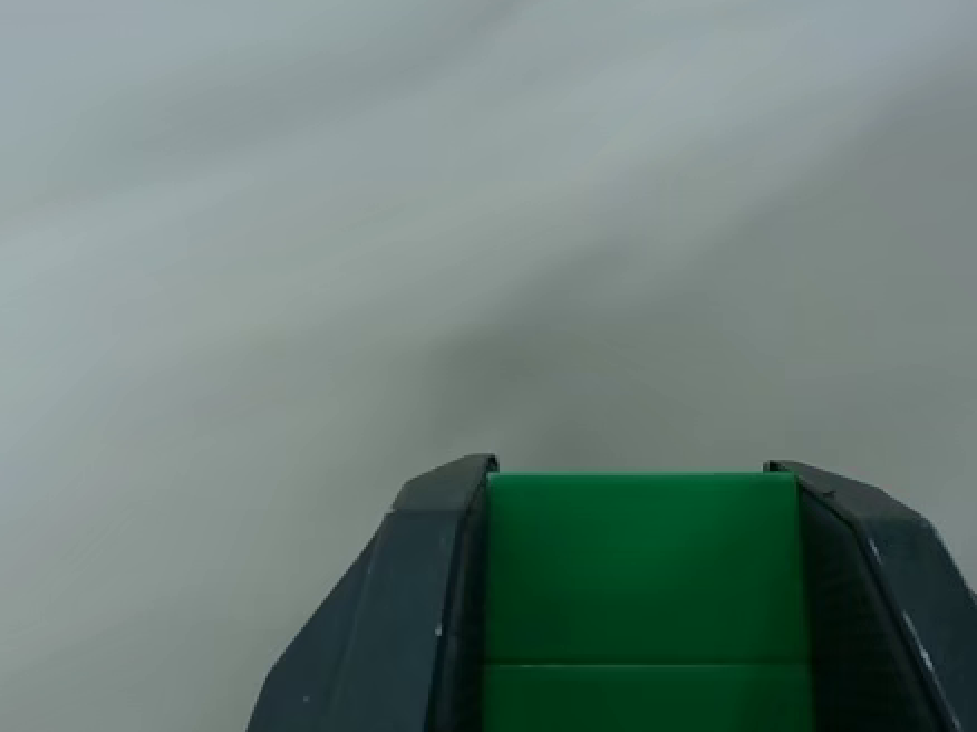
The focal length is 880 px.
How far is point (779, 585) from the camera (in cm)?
8.4
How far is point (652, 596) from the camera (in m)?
0.084
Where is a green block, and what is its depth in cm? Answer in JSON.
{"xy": [612, 570], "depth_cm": 8.5}
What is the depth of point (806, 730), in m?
0.079
